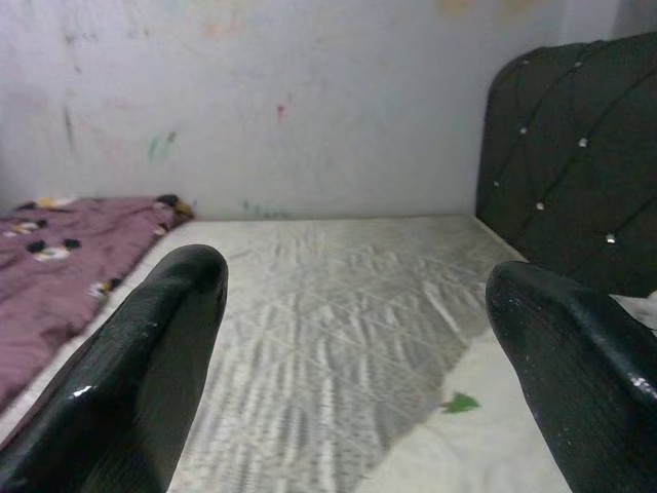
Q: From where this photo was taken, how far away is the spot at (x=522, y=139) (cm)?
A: about 114.1 centimeters
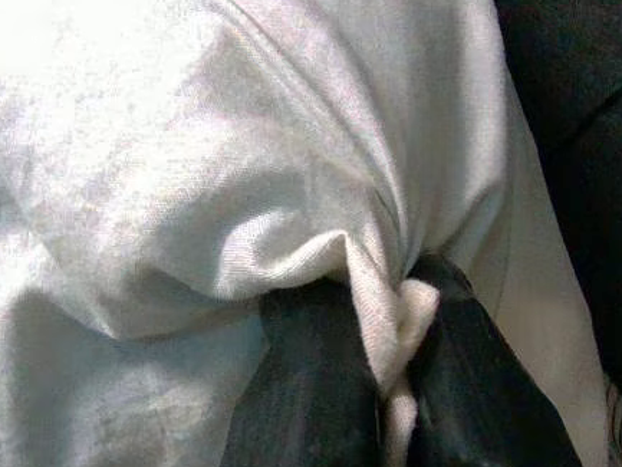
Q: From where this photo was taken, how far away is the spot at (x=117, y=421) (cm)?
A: about 9.9 centimeters
